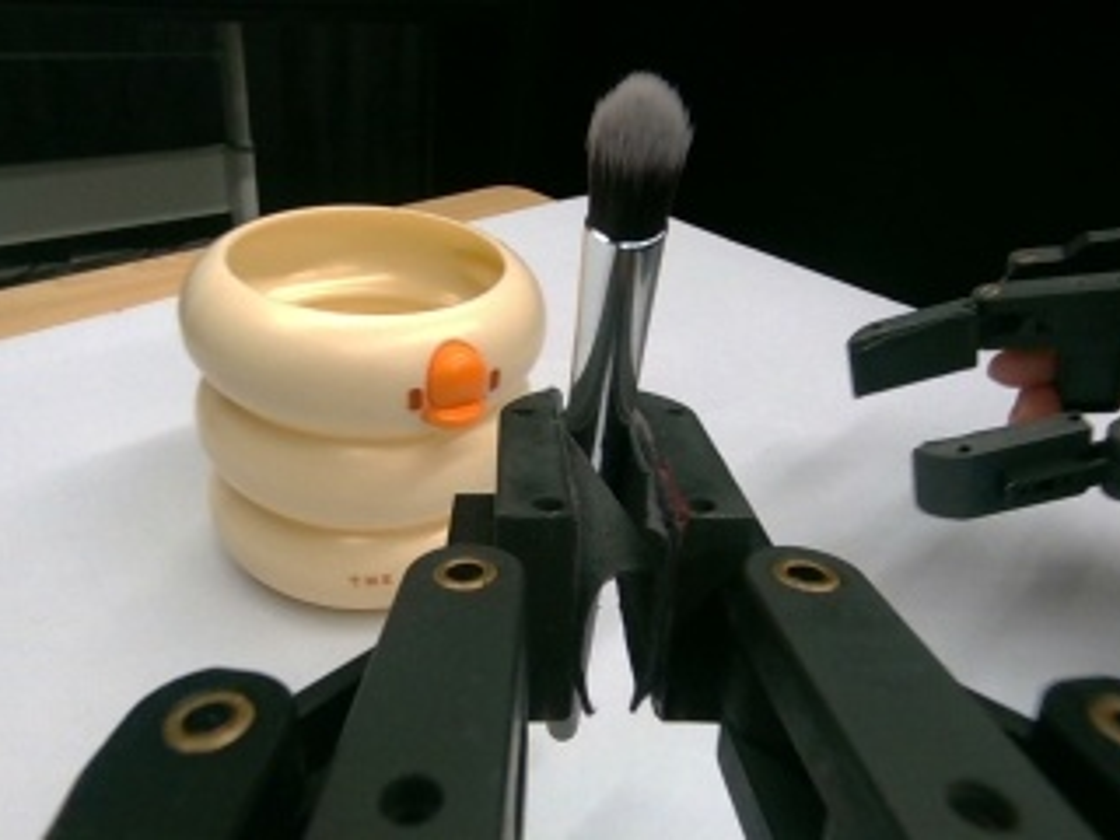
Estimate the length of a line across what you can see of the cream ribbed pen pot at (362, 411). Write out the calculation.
True size ≈ 12.6 cm
Edge pixels: (362, 208), (362, 607)
Size in the image = 607 - 208 = 399 px
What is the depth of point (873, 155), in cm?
92.0
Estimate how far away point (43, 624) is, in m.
0.22
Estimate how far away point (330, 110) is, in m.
2.17
